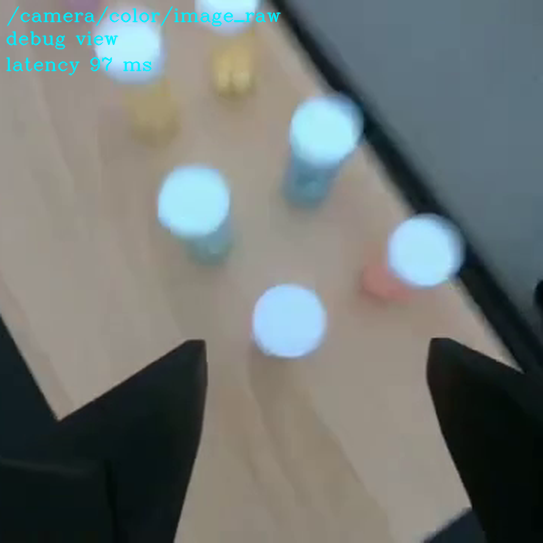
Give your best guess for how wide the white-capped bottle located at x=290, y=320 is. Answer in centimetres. About 2.7 centimeters.
